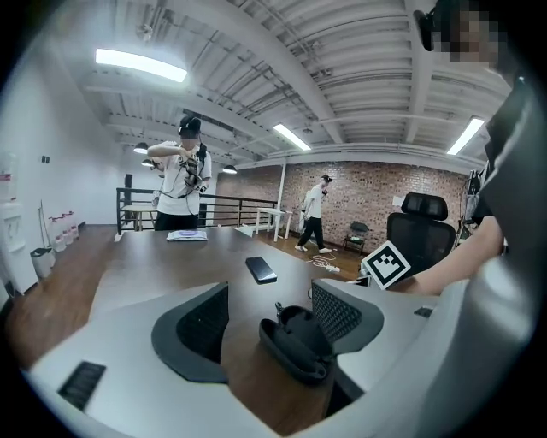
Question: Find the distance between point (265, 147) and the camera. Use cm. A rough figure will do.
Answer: Close to 439 cm.

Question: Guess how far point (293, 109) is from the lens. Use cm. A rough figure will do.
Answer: About 228 cm.

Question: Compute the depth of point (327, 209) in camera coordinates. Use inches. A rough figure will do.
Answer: I'd say 140 in.

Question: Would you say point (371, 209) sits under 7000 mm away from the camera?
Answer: yes

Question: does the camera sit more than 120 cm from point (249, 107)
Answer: yes

